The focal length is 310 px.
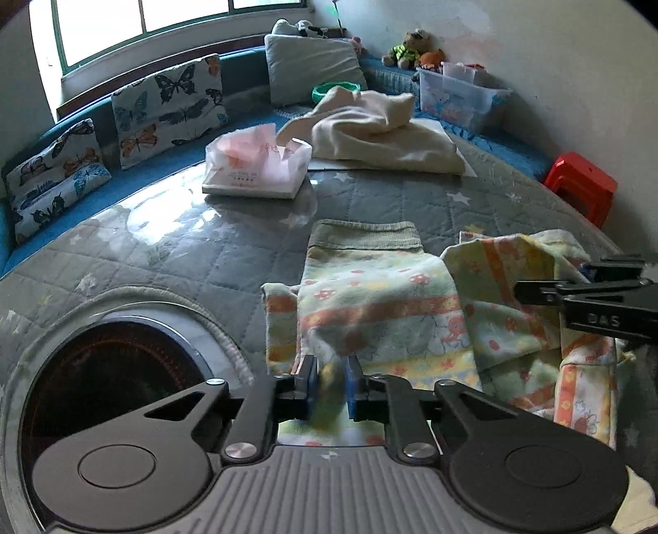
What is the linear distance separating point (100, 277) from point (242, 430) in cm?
31.4

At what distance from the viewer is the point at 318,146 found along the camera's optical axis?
15.48 inches

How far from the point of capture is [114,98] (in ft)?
3.44

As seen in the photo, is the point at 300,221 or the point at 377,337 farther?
the point at 300,221

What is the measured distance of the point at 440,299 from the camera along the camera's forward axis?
0.18 metres

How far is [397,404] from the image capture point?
0.08m

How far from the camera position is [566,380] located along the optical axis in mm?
155

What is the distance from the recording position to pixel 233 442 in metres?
0.06

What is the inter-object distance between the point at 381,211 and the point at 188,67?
159.7 cm

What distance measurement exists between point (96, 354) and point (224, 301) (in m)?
0.14

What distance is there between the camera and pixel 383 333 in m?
0.17

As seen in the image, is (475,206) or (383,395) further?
(475,206)

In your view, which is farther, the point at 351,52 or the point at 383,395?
the point at 351,52

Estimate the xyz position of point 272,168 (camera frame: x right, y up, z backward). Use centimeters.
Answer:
(-6.6, 12.3, -30.7)

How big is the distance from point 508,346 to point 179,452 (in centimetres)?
22.1

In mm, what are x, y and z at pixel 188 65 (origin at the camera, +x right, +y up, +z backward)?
(-773, 1154, -1170)

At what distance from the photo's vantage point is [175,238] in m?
0.30

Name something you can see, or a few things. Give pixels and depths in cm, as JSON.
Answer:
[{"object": "red stool", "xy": [580, 185], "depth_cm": 85.6}, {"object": "pink tissue pack", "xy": [255, 166], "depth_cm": 31.2}, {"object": "cream blanket", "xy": [378, 132], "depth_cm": 38.9}, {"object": "patterned garment", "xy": [378, 304], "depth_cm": 18.1}]
